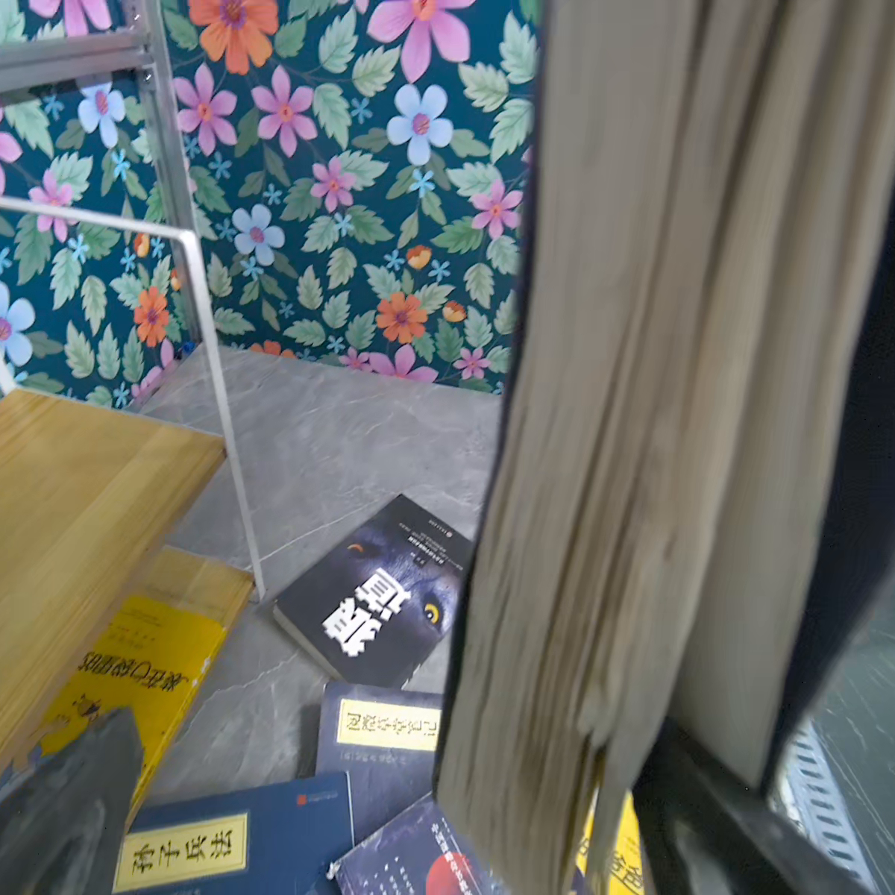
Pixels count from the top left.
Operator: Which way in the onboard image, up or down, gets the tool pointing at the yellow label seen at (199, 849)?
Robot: down
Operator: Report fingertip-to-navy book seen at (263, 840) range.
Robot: about 35.4 cm
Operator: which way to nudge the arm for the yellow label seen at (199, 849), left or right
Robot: left
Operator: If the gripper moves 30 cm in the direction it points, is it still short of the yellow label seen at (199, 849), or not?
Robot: no
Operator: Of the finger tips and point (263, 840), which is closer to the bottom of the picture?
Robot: point (263, 840)
